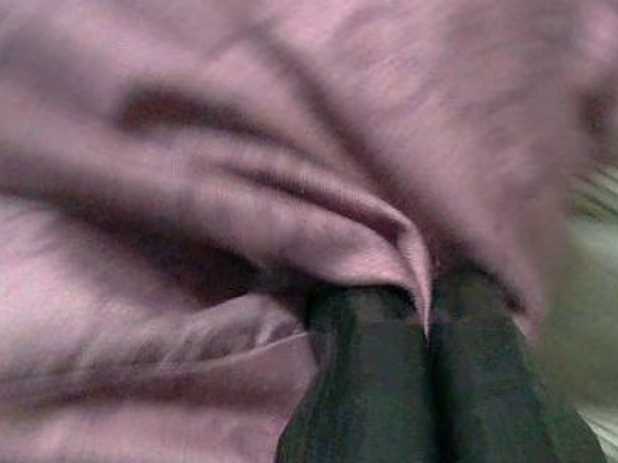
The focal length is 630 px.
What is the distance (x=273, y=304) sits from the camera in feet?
0.297

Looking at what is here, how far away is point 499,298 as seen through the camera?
0.275 feet

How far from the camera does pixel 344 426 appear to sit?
0.063 m

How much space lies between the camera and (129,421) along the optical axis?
0.094 meters

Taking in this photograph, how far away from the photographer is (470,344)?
7.0cm

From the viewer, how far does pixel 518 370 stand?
0.218 ft

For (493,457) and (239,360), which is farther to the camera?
(239,360)

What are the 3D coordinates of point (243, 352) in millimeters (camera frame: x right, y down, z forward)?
(-9, 18, 93)

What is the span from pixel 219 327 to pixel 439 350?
0.034 meters

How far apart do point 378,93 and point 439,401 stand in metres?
0.045

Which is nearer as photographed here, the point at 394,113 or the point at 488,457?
the point at 488,457

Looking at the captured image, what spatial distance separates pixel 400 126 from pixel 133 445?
0.060m

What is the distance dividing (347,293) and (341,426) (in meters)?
0.024

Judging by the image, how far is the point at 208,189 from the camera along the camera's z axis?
0.293 feet

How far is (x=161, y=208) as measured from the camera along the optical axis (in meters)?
0.091

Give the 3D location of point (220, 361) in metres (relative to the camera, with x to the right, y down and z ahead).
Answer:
(-0.013, 0.019, 0.094)

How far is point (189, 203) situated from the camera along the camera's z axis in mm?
90

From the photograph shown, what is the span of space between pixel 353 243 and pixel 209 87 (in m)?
0.029

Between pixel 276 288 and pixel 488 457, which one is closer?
pixel 488 457

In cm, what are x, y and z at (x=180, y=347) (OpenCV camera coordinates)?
(-1.9, 1.7, 9.3)

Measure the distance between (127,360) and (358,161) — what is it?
0.044 m
